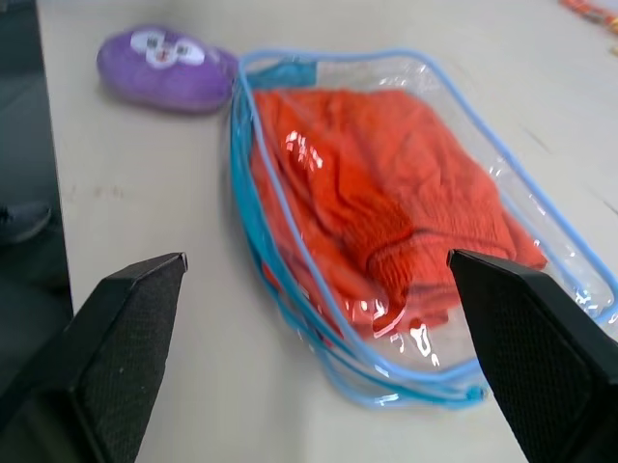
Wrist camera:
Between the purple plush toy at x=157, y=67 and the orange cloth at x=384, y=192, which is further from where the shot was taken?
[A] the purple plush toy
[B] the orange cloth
[A]
